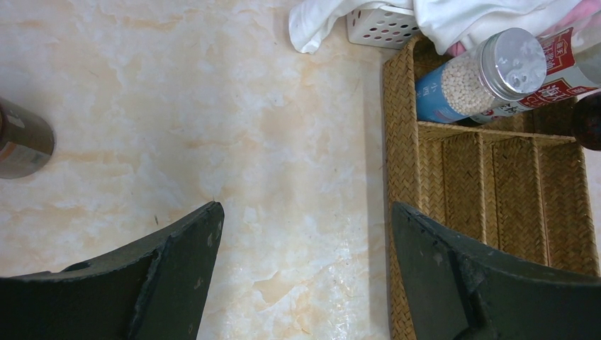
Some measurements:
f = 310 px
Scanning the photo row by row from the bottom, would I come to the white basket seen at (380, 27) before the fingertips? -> no
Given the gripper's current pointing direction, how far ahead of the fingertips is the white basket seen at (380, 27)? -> about 26.0 centimeters
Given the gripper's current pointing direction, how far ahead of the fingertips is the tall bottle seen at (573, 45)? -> about 16.9 centimeters
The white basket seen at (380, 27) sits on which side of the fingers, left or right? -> right
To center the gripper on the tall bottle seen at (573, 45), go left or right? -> right
